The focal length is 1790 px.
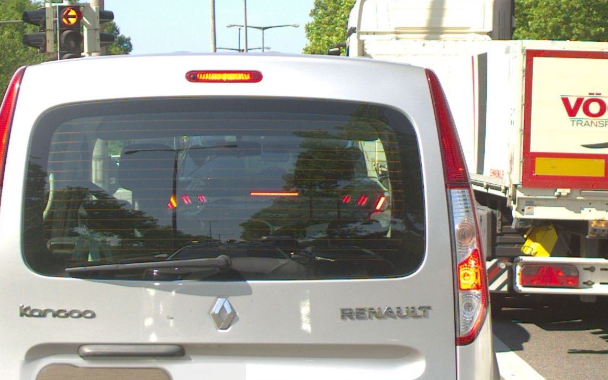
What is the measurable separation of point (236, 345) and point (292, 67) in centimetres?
85

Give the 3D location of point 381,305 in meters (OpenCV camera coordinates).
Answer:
(0.23, 0.34, 5.35)

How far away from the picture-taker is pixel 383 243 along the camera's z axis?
6072 millimetres

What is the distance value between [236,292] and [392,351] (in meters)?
0.50

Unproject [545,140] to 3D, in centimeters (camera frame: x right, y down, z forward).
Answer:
(166, -34, 1237)

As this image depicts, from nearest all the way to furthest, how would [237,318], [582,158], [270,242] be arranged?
[237,318] → [270,242] → [582,158]

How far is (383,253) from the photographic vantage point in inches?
215

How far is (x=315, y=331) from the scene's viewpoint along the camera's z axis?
210 inches

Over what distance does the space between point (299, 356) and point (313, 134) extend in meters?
0.67

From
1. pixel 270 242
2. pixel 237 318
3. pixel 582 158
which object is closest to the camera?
pixel 237 318

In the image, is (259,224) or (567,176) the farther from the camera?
(567,176)

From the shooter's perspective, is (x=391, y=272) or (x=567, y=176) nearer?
(x=391, y=272)

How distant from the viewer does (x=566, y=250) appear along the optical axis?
1324 cm

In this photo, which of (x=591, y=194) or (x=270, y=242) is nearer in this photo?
(x=270, y=242)

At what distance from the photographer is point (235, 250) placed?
5377 millimetres

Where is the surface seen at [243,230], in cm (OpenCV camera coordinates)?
(-20, 13, 580)

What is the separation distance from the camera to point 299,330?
532 centimetres

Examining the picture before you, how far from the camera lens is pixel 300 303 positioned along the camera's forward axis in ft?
17.5

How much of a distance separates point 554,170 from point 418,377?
7.15 meters

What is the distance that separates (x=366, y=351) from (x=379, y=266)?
0.26m

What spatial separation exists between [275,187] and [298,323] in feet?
1.34

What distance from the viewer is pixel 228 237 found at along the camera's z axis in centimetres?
604

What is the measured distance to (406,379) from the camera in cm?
538
